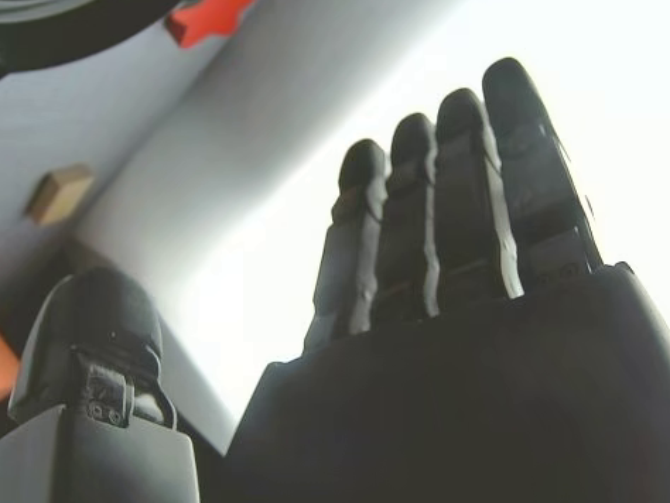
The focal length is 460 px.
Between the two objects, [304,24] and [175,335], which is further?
[175,335]

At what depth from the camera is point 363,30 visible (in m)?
0.313

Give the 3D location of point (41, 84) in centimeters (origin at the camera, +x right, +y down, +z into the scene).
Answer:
(-15.9, -9.1, 26.2)

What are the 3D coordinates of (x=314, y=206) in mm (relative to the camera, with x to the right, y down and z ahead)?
(-17, -37, 386)

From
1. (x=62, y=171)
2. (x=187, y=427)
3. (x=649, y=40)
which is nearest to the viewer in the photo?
(x=649, y=40)

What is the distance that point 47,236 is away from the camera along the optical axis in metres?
0.458

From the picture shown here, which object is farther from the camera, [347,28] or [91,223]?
[91,223]

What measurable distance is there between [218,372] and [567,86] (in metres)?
0.431

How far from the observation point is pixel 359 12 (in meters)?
0.308

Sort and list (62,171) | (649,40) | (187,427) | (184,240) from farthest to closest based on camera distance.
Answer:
(187,427) > (184,240) > (62,171) > (649,40)

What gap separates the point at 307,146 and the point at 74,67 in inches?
6.23

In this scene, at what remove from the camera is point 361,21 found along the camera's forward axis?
311 millimetres

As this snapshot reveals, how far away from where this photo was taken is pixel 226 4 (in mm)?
276

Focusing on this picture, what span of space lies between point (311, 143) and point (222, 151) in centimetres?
8.0

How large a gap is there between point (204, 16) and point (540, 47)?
0.206m

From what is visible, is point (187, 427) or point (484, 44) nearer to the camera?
point (484, 44)

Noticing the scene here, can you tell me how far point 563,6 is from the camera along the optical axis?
0.274 m

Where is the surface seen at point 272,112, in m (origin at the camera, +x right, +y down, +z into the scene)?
(-0.048, -0.107, 0.361)

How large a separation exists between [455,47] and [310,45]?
10.1cm

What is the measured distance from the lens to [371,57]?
319 mm

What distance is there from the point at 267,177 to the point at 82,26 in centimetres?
18.1

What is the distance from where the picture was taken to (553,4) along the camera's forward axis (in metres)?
0.275

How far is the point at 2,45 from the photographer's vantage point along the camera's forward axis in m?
0.203
